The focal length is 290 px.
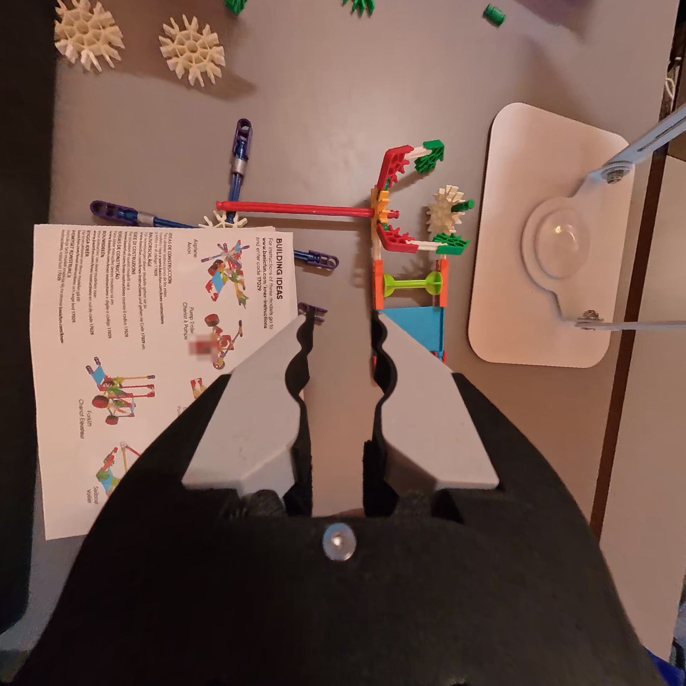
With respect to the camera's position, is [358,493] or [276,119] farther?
[358,493]

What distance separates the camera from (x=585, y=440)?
0.305m

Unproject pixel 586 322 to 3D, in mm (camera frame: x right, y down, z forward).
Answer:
(217, -19, 256)

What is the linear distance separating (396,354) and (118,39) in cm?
26.0

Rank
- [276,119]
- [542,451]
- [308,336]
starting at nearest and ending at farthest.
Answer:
[308,336] → [276,119] → [542,451]

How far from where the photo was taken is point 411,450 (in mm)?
69

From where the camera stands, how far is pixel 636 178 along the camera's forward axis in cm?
29.2

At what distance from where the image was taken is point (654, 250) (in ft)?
1.006

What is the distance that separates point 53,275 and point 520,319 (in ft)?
1.148

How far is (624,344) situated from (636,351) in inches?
0.79

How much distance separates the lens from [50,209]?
180mm

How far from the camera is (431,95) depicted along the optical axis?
0.233 metres

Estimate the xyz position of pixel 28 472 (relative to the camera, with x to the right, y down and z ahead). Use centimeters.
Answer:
(-19.9, 8.2, 18.2)

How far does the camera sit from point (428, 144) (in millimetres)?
204

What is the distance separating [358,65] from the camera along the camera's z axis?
0.218 meters

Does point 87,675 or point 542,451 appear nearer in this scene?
point 87,675

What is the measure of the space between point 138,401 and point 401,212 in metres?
0.233
